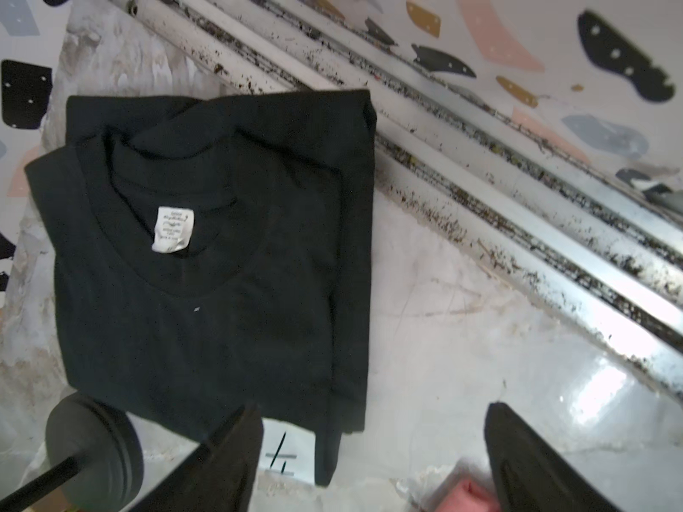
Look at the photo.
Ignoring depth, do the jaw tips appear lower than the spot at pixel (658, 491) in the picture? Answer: No.
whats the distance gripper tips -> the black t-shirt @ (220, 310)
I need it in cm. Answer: I'd put it at 14.6 cm.
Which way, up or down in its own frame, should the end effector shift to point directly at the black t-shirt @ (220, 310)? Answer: The gripper should go down.
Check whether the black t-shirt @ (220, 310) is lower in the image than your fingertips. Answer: No.
